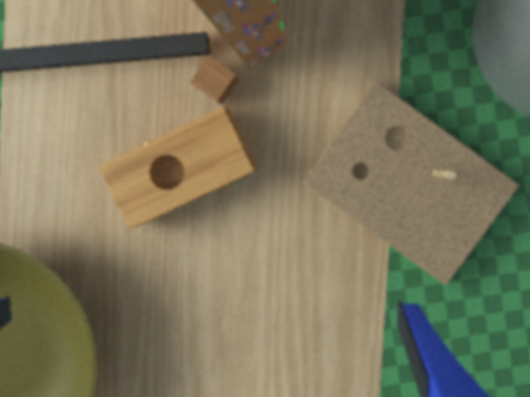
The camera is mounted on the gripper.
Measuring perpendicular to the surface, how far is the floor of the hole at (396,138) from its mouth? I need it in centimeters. 0.4 centimetres
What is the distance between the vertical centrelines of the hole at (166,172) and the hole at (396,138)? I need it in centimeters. 15.0 centimetres
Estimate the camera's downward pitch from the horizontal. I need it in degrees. 83°
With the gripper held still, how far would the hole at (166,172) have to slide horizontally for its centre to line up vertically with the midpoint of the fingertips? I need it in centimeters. 7.4 centimetres
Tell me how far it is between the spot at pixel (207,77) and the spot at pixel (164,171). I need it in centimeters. 6.8 centimetres
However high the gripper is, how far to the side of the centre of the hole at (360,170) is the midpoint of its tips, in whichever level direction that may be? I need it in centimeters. 6.8 centimetres
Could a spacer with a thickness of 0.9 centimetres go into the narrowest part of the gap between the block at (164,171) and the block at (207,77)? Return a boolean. false
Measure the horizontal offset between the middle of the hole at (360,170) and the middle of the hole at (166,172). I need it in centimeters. 12.4 centimetres
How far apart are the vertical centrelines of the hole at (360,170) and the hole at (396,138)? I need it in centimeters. 3.2 centimetres
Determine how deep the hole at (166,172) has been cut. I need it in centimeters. 1.3 centimetres
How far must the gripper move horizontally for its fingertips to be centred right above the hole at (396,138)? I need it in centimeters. 9.9 centimetres
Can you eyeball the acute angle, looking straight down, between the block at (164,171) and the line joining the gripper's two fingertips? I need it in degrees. 26°
